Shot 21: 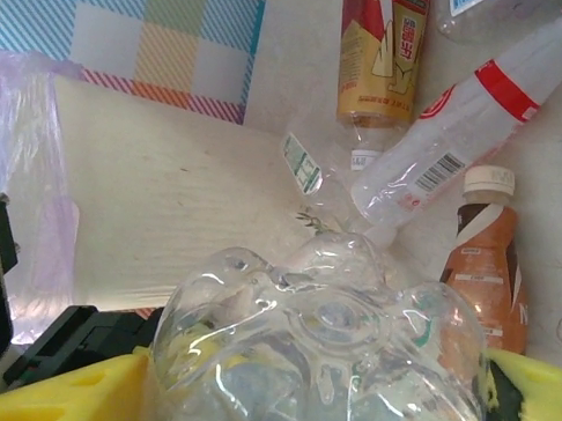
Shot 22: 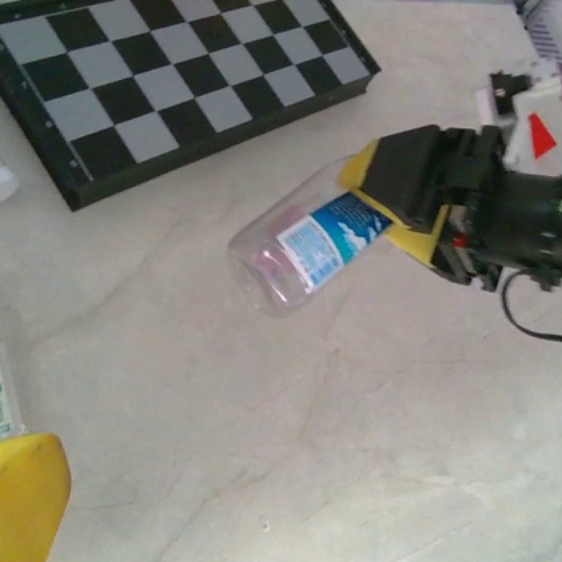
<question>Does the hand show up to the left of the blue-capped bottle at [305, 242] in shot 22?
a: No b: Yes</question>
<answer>a: No</answer>
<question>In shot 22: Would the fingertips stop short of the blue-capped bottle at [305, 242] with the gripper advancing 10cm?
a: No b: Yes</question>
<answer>b: Yes</answer>
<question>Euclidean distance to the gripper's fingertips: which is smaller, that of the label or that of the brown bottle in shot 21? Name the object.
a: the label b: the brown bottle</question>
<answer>b: the brown bottle</answer>
